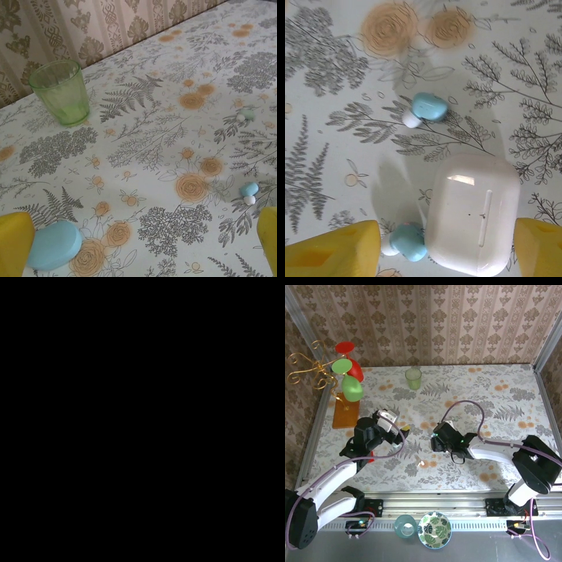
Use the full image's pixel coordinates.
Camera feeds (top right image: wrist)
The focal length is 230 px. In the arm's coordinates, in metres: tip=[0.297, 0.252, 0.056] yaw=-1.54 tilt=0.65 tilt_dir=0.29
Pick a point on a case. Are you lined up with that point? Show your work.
Case: pixel (472, 214)
Where the gripper would land if lowered vertically: (456, 222)
Gap right in the picture: about 0.008 m
Gap up in the picture: about 0.004 m
Picture right, in the arm's axes = (cos(yaw), sin(yaw)) = (cos(-1.54), sin(-1.54)) = (0.031, -1.000)
Picture up, in the arm's axes = (-sin(yaw), cos(yaw)) = (1.000, 0.031)
Move = gap right * picture right + gap up * picture up = 0.008 * (0.031, -1.000) + 0.004 * (1.000, 0.031) = (0.004, -0.008) m
Target = tip + move = (0.297, 0.252) + (0.004, -0.008) = (0.301, 0.244) m
Distance to move = sqrt(0.004^2 + (-0.008)^2) = 0.009 m
Lined up (within 0.02 m)? 0.009 < 0.02, so yes
